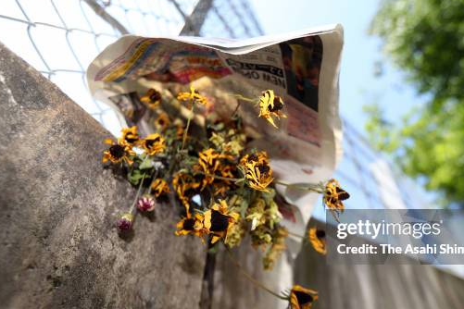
distance from the wilted orange flower located at (219, 220) to the newspaper located at (243, 75) is roughly 17.3 centimetres
The estimated width of the newspaper is 28.3 centimetres.
The overall length of the wilted orange flower located at (219, 220) works out to 3.8 centimetres.
The wilted orange flower located at (219, 220) has a depth from the camera of 29.7 centimetres.
